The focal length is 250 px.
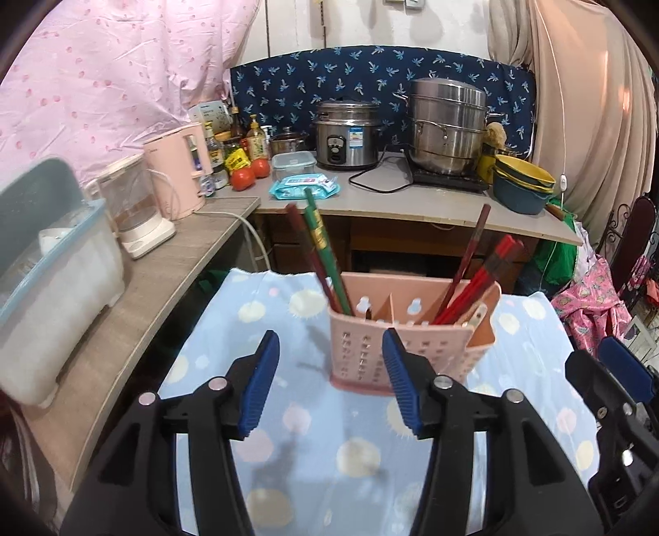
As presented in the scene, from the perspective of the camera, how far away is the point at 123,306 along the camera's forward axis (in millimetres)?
352

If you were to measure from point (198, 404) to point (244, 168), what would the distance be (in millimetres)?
853

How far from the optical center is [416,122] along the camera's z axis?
0.70 metres

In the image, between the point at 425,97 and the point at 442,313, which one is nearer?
the point at 442,313

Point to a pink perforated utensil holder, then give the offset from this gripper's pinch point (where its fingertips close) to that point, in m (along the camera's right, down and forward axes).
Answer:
[412, 338], offset (0.075, 0.029, 0.084)

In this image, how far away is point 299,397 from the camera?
0.949ft

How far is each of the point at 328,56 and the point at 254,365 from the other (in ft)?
3.92

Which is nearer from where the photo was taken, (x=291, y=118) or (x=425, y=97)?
(x=425, y=97)

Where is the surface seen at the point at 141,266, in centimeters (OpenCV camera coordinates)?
(-41.6, -0.1, 44.5)

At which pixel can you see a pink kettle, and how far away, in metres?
(177, 173), 0.550 metres

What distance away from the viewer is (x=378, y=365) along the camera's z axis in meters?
0.26

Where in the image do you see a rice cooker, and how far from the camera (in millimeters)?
(348, 136), 794 millimeters

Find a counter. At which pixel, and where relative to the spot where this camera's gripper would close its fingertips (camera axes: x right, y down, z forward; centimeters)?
(412, 206), offset (22.6, -20.1, 52.3)

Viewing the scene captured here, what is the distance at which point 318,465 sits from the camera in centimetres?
21.9

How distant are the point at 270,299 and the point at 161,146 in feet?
1.61

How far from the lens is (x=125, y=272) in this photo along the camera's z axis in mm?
433

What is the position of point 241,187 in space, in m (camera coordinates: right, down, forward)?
(-0.296, -0.269, 0.786)

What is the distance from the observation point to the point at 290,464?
219 millimetres

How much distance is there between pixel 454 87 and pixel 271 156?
80.4 centimetres

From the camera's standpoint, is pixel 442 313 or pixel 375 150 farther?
pixel 375 150

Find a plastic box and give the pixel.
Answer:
[50,280]

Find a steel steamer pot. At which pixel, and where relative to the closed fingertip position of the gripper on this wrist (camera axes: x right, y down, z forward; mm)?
[447,128], offset (365, -466, 509)

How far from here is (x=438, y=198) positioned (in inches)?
27.59
